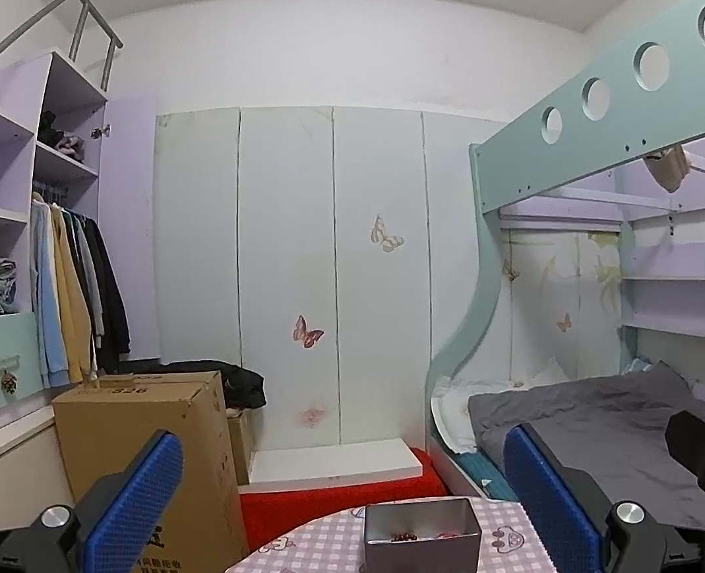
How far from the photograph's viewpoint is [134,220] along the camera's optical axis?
1460mm

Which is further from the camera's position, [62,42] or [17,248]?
[62,42]

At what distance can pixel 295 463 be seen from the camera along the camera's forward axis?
1.46m

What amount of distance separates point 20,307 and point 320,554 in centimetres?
110.4

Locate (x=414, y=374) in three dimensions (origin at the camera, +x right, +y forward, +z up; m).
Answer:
(0.263, 1.684, -0.367)

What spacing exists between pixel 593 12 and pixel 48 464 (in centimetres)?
315.8

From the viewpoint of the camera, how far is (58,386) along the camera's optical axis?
3.126ft

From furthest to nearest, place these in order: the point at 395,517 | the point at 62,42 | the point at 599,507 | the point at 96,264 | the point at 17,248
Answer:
the point at 62,42
the point at 96,264
the point at 17,248
the point at 395,517
the point at 599,507

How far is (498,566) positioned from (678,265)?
1738mm

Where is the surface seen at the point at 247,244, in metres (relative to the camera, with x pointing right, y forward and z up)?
(-0.418, 1.596, 0.172)

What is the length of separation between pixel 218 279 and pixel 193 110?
30.27 inches

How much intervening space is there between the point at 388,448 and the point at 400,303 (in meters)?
0.60

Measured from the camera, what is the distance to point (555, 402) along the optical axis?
139.4 centimetres

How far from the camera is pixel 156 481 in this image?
0.282 feet

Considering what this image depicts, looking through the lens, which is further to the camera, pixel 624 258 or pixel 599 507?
pixel 624 258

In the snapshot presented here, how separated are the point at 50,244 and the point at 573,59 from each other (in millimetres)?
2669

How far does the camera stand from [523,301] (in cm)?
174.2

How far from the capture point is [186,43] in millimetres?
1583

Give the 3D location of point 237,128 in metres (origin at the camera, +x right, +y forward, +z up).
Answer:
(-0.480, 1.597, 0.677)

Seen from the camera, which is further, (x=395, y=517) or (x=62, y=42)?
(x=62, y=42)

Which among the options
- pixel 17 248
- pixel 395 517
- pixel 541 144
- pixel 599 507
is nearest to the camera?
pixel 599 507

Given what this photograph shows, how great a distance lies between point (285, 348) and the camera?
1.62 m

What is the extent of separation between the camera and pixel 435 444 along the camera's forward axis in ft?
5.13
